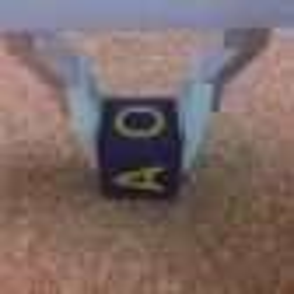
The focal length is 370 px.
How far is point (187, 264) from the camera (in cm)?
14.7
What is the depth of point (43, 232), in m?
0.155
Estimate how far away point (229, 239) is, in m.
0.155
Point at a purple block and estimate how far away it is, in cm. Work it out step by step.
Location: (141, 141)
Endpoints: (140, 99), (140, 197)
Span in the image = 197 - 99 = 98 px
Physical span ≈ 4.5 cm
Distance from the camera = focal length * physical span / span in the image = 370 * 4.5 / 98 = 17.0 cm
